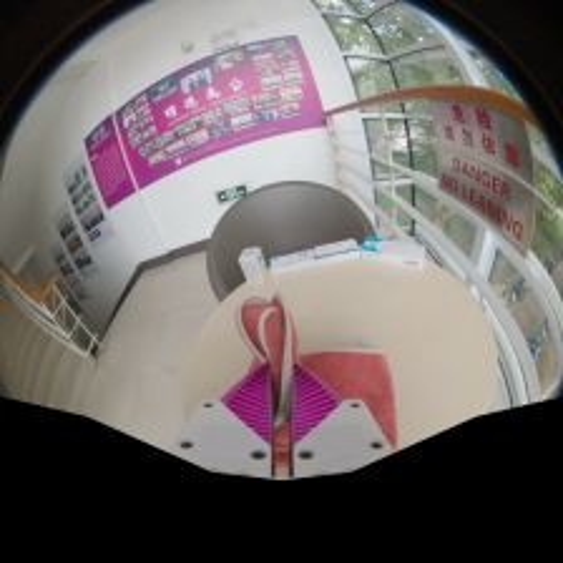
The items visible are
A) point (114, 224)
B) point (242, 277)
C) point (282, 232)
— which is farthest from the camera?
point (114, 224)

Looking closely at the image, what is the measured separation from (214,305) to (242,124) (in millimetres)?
1701

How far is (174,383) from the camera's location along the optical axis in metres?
1.212

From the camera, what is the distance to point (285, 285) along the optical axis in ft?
1.623

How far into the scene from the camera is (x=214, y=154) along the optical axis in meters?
1.878

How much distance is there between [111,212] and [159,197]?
0.836m

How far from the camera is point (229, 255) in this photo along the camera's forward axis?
3.359 feet

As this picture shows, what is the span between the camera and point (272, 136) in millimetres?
1789

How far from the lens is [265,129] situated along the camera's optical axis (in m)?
1.734

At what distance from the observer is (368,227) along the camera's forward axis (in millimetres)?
958

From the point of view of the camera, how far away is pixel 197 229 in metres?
2.427

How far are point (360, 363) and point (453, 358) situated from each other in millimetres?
165

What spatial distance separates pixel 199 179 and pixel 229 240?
4.818 feet

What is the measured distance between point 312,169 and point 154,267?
2388 millimetres

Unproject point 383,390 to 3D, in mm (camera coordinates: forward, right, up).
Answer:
(233, 129, -140)

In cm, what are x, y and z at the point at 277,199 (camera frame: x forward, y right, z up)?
(107.2, -2.1, 41.3)

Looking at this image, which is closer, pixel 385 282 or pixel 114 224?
pixel 385 282

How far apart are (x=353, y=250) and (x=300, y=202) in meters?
0.656

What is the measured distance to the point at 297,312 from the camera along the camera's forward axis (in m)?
0.421

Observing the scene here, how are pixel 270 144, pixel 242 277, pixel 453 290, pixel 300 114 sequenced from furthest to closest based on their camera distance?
pixel 270 144 → pixel 300 114 → pixel 242 277 → pixel 453 290

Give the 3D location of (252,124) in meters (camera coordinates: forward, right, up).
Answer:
(1.691, -0.279, 1.487)

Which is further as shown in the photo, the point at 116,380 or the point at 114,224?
the point at 114,224

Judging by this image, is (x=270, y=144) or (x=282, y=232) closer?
(x=282, y=232)
